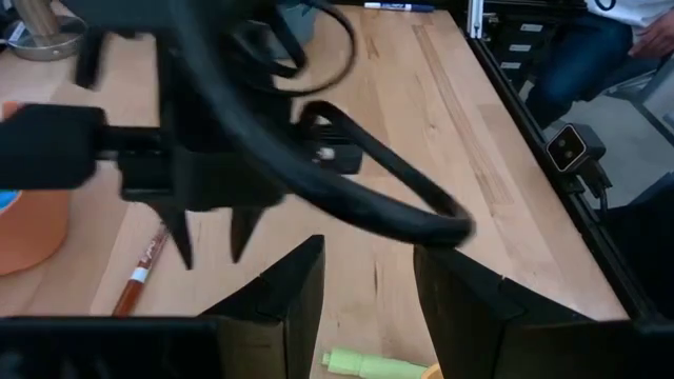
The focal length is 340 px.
1. Camera distance of the point at (306,332)?
79 millimetres.
2. From the camera, how far is the point at (456,255)?
91 millimetres.
3. How far from the camera would you say the point at (24,33) is?
478 millimetres.
4. is the point at (577,282) behind the point at (302,39) depth-wise
Reply YES or NO.
NO.
